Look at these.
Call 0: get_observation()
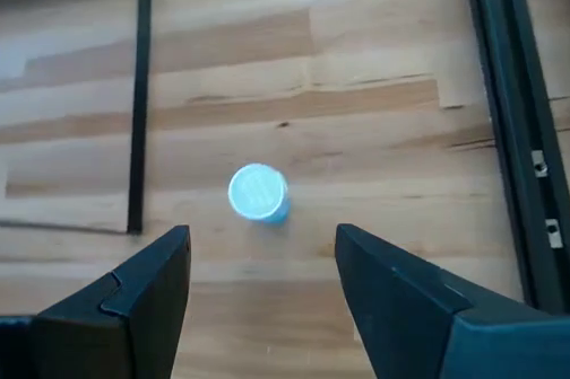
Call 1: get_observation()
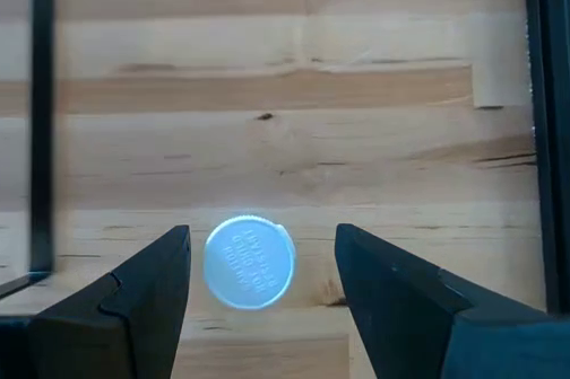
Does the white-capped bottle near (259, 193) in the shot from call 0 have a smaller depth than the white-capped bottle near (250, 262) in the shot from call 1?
nope
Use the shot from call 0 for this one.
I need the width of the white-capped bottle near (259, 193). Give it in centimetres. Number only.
2.8
